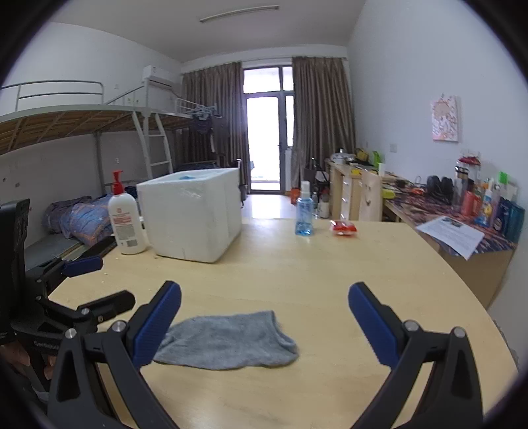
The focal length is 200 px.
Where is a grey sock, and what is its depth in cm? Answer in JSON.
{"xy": [239, 340], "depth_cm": 20.3}
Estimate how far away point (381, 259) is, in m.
0.359
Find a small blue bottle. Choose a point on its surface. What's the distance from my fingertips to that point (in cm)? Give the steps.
Where the fingertips would meet: pixel (266, 280), depth: about 12.9 cm
Small blue bottle: pixel (305, 204), depth: about 45.9 cm
Ahead = object depth - fingertip depth = 45.9 - 12.9 = 33.0 cm
Right of the fingertips: about 9.3 cm
Down from the fingertips: about -8.3 cm
Distance = sqrt(ahead^2 + right^2 + down^2) = sqrt(33.0^2 + 9.3^2 + (-8.3)^2) = 35.3 cm
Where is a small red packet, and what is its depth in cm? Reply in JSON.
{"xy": [338, 227], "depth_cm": 47.0}
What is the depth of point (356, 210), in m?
1.593
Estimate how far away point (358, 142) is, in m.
2.894
